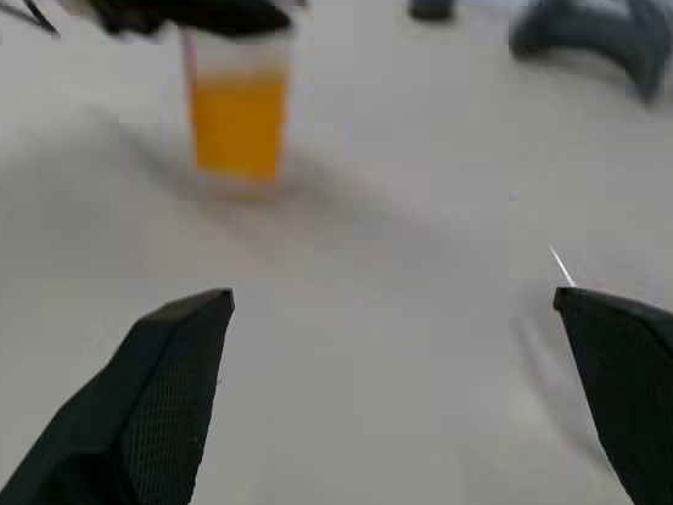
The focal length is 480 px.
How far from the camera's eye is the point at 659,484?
0.224 feet

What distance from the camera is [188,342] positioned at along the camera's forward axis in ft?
0.254

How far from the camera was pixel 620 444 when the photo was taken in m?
0.079

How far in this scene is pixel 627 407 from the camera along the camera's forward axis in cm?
7.7

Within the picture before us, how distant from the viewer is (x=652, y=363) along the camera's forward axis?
7.0 cm

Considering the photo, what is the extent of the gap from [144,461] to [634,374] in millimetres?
74

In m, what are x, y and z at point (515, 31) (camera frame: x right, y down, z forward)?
(0.208, -0.258, 0.554)

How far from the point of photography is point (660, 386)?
0.226ft

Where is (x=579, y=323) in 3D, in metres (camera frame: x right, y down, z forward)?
(0.047, 0.014, 0.092)

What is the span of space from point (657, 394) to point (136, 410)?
74 mm

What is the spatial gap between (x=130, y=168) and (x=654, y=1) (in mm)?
537

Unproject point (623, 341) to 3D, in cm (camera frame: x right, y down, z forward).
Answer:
(4.7, 1.5, 7.8)

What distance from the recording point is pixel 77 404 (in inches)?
2.41

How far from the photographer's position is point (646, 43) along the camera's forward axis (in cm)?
50.3

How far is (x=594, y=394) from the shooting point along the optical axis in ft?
0.284
